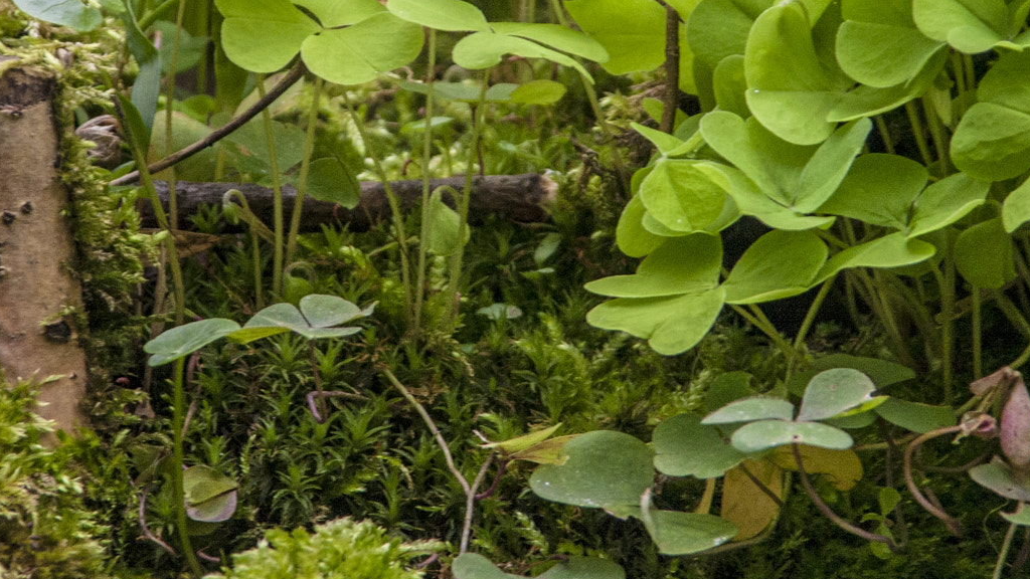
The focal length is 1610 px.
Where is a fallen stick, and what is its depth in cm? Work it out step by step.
Position in the image: (371, 199)
Endpoints: (140, 203), (556, 195)
Size in pixels = sqrt((556 - 140)^2 + (203 - 195)^2) = 416 px
Physical size: about 8.3 cm
Depth = focal length * physical size / size in pixels = 1610 * 8.3 / 416 = 32.1 cm
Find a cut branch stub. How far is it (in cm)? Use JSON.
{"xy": [16, 228], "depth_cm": 27.7}
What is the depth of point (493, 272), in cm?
31.9
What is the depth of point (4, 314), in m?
0.27
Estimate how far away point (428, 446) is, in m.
0.29
